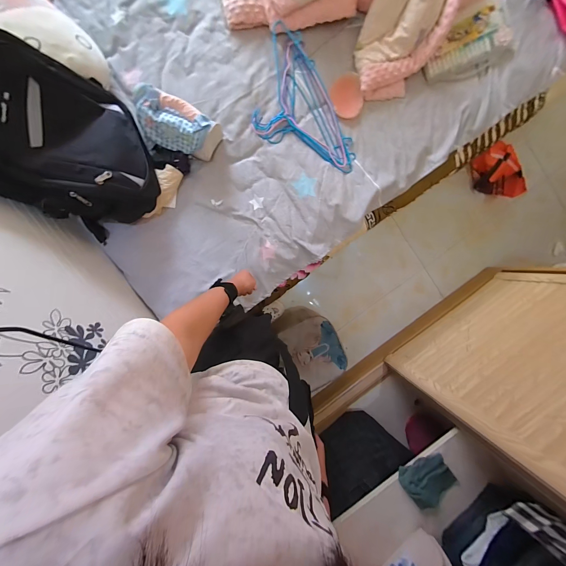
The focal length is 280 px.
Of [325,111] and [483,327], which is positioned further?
[483,327]

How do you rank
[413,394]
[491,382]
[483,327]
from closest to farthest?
[491,382], [483,327], [413,394]

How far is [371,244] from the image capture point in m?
1.317

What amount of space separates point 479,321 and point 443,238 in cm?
45.4

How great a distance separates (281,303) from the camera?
4.099ft

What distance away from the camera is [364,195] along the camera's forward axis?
0.833 meters

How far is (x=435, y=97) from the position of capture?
83.0 cm

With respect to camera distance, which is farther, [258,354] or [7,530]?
[258,354]

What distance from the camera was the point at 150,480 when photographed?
0.474 feet

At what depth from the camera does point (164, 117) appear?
2.269 ft

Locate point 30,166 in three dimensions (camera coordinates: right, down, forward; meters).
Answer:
(-0.476, -0.219, 0.526)

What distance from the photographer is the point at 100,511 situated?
11.7cm

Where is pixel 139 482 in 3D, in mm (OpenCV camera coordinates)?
(-70, 97, 135)

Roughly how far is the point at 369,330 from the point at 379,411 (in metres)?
0.358

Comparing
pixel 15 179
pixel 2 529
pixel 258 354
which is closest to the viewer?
pixel 2 529

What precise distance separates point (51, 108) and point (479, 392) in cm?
125.1

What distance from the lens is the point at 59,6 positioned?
2.325ft

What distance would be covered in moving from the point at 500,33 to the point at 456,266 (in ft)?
2.860

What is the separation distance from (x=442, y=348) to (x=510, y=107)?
822 mm

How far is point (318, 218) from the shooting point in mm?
838

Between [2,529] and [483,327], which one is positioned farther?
[483,327]

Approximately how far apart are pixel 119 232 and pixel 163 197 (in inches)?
5.78

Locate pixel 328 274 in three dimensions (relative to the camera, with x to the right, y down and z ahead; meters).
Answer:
(0.209, -0.041, 1.293)
